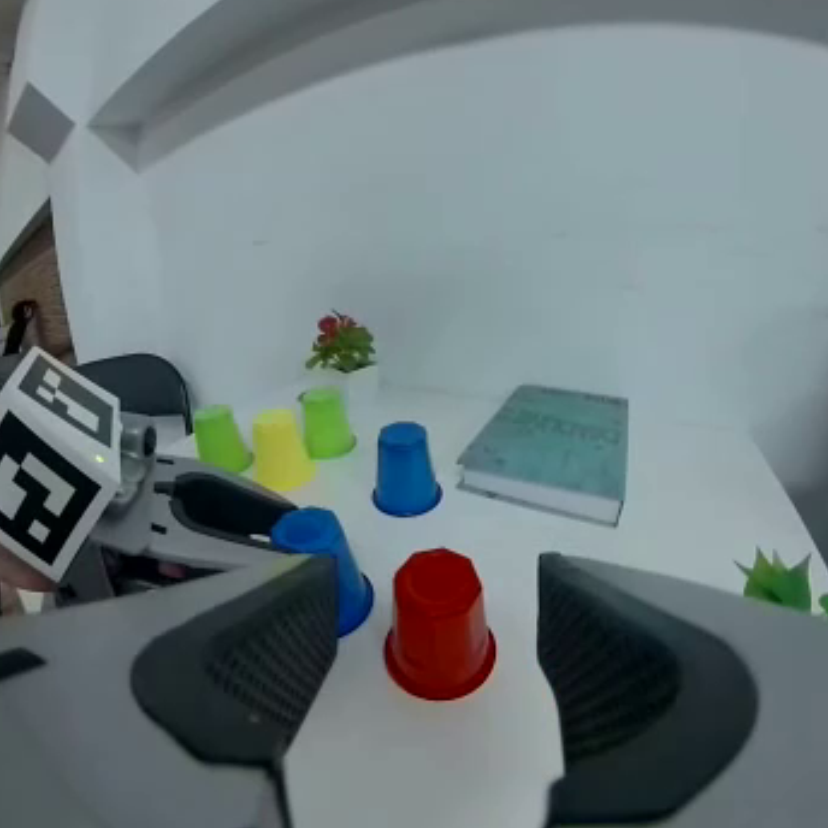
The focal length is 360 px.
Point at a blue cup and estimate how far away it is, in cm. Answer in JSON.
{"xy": [407, 489], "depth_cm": 34.1}
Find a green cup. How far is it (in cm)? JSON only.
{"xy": [326, 429], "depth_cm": 44.2}
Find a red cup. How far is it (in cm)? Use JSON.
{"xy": [439, 653], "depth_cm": 17.4}
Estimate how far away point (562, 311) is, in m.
0.516
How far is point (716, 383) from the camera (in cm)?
45.2
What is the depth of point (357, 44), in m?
0.487
